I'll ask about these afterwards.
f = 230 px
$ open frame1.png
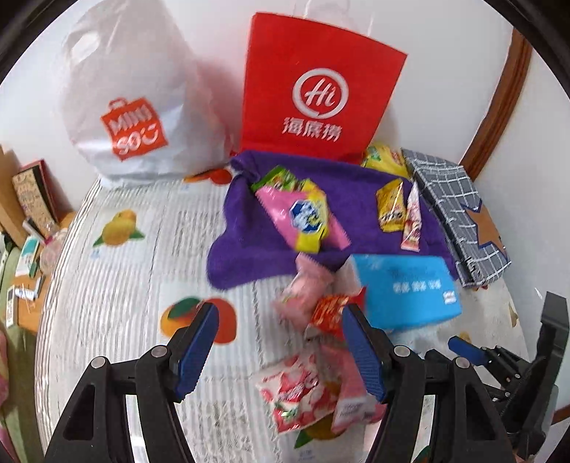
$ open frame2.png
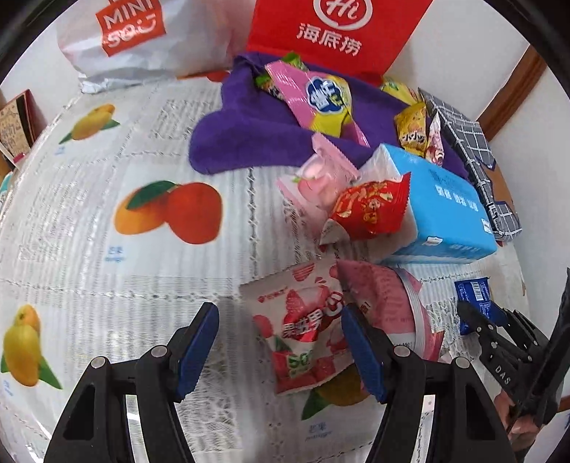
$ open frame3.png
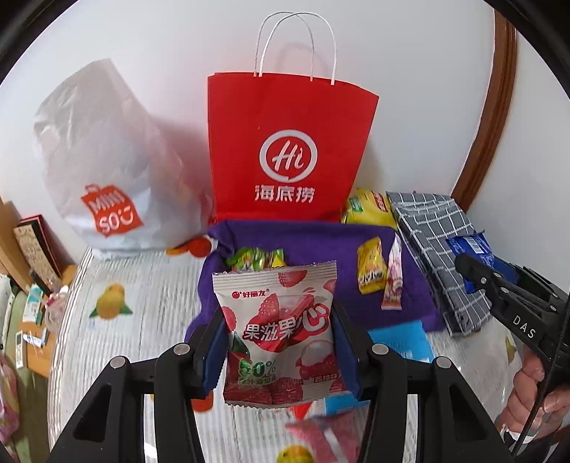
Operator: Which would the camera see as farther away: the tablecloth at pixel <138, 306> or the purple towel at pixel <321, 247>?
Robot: I'd go with the purple towel.
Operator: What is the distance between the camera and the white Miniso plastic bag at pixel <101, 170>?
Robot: Roughly 0.202 m from the viewpoint.
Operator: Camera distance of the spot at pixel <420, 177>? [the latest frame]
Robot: Its depth is about 0.523 m.
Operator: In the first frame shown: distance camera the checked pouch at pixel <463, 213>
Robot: 0.414 m from the camera.
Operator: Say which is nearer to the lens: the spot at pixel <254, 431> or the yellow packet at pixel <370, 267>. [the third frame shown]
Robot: The spot at pixel <254, 431> is nearer the lens.
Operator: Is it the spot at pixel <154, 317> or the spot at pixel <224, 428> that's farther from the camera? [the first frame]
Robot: The spot at pixel <154, 317> is further away.
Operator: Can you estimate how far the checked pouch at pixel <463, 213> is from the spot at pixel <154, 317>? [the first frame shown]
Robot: Looks like 0.623 m.
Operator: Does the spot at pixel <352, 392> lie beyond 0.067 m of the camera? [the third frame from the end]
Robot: Yes.
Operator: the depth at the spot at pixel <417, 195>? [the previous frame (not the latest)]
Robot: 0.137 m from the camera.
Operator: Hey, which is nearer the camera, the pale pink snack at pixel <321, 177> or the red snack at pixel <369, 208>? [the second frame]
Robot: The red snack is nearer the lens.
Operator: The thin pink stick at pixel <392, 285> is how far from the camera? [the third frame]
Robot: About 0.320 m.
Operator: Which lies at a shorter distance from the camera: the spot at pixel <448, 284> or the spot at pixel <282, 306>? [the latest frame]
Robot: Should be the spot at pixel <282, 306>.
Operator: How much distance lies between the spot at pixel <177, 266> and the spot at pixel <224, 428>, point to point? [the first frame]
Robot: roughly 0.185 m
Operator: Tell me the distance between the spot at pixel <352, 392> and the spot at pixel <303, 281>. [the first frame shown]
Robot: About 0.122 m, straight-line.
